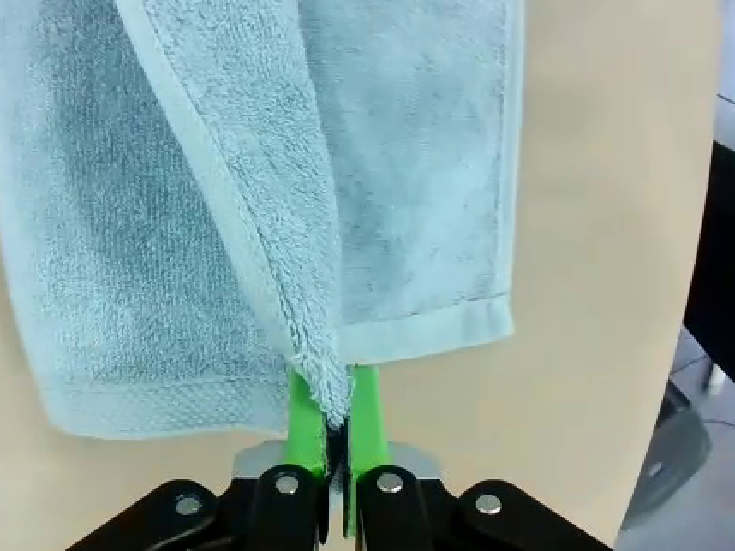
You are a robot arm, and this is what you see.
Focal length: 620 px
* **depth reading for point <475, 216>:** 221 mm
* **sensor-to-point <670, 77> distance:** 232 mm
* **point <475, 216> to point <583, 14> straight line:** 88 mm
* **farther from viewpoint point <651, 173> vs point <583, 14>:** Point <651, 173>
